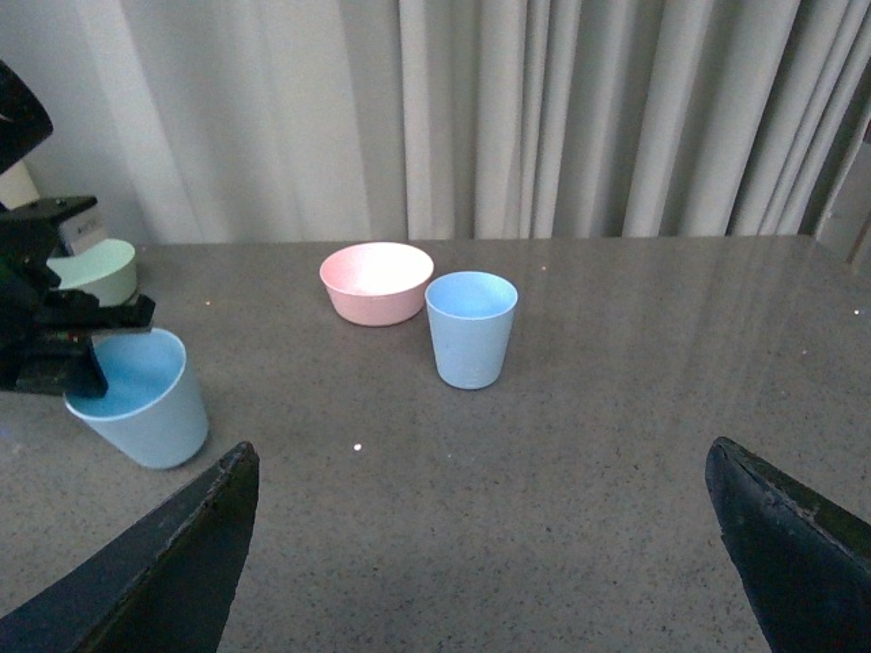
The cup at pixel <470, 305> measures 7 centimetres across.
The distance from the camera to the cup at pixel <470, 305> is 50 centimetres.
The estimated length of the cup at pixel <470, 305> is 10 centimetres.
